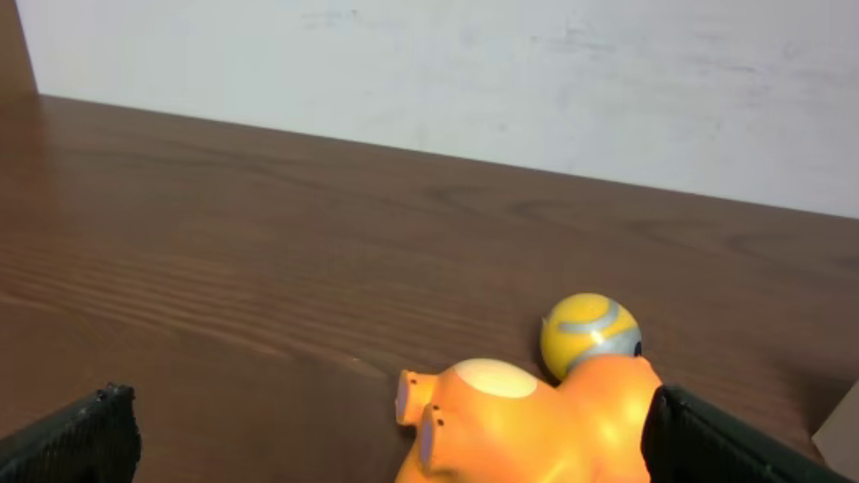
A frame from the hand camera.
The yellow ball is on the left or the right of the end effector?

Right.

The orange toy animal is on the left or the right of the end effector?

Right.

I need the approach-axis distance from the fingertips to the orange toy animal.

8.8cm.

